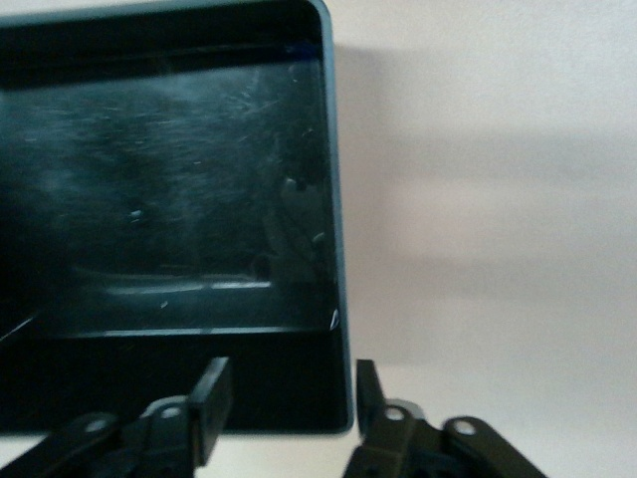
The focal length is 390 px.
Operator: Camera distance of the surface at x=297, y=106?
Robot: 24.4cm.
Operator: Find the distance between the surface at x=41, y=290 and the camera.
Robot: 30.6cm.
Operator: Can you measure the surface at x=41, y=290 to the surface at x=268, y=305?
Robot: 18.5cm.
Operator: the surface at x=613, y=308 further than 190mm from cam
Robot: Yes.
